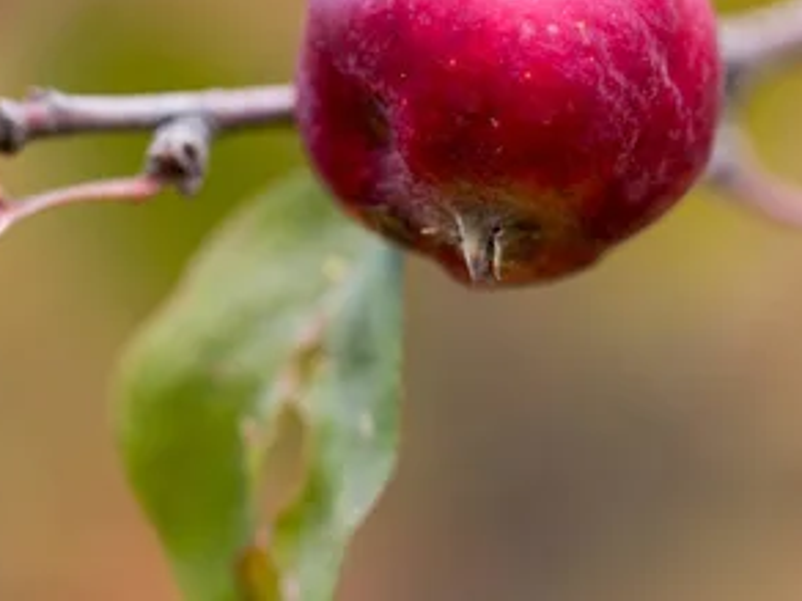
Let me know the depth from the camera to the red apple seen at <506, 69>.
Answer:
10.8 inches
